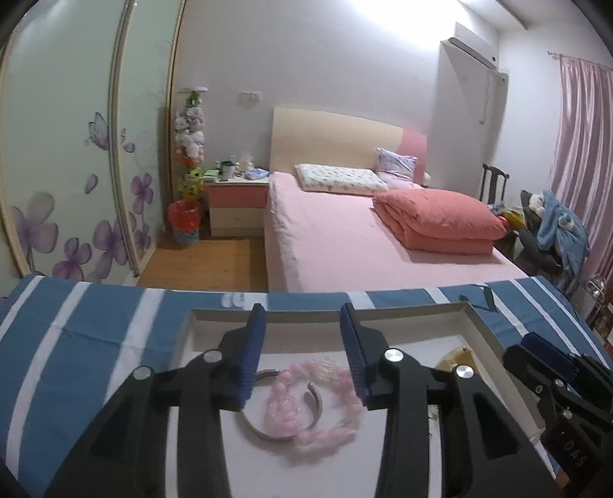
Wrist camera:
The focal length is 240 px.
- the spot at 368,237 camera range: 1.17 m
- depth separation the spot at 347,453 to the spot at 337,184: 1.51 m
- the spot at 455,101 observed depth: 1.89 m
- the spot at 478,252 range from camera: 1.15 m
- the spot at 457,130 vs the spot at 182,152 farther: the spot at 457,130
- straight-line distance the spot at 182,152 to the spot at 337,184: 1.22 m
